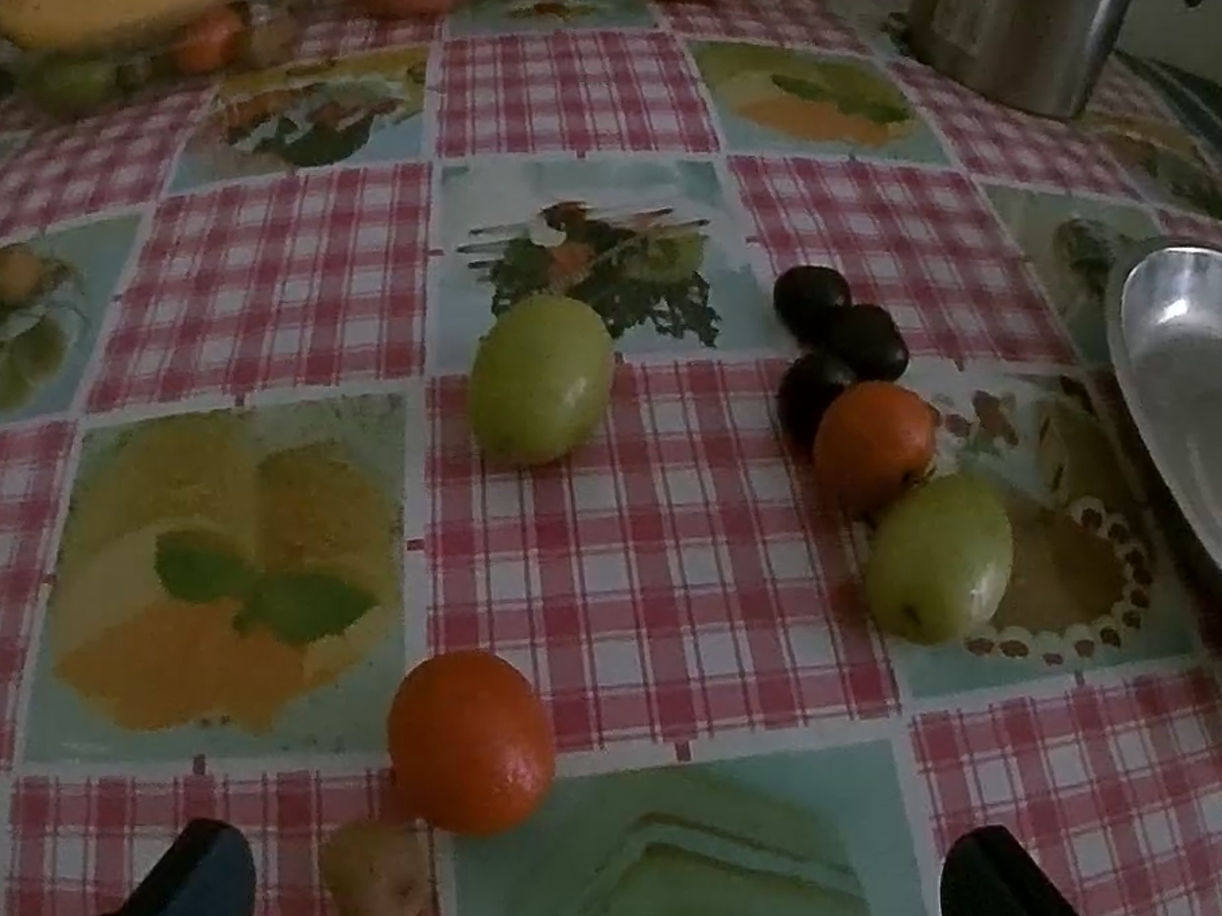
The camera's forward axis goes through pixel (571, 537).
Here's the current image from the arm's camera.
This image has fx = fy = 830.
If the camera's axes are x right, y down, z forward, what are the coordinates of the steel kettle relative to the camera, in centimetres?
23.4, -32.0, 32.9
